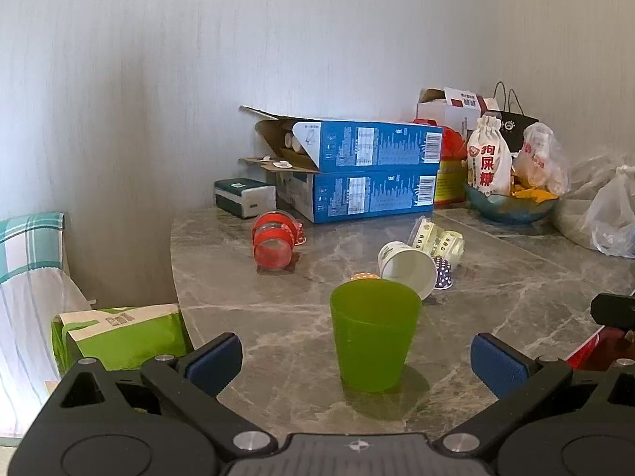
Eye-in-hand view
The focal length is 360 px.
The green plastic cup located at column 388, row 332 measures 0.063 metres across.
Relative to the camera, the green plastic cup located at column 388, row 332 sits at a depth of 0.259 metres.
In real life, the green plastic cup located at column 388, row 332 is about 0.099 metres long.
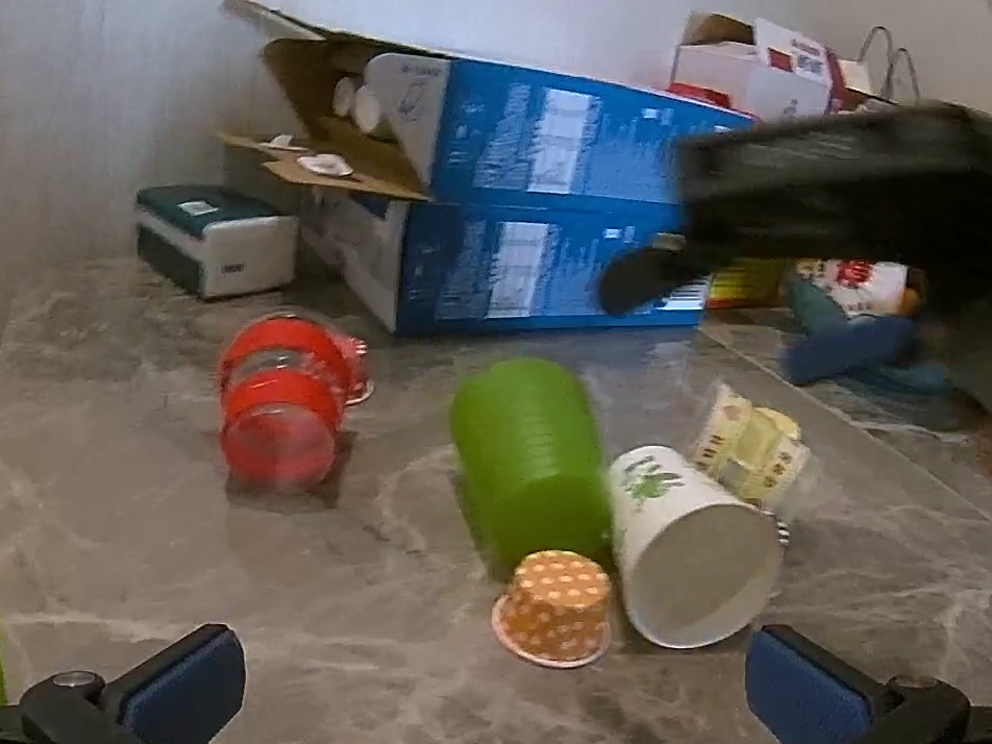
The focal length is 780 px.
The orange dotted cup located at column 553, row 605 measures 0.047 metres across.
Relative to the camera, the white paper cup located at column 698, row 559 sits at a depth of 0.304 metres.
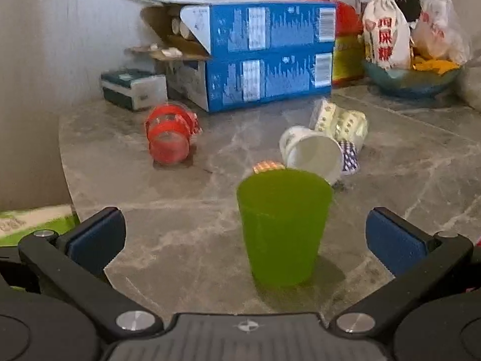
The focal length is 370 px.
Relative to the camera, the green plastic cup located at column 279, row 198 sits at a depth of 0.291 metres.
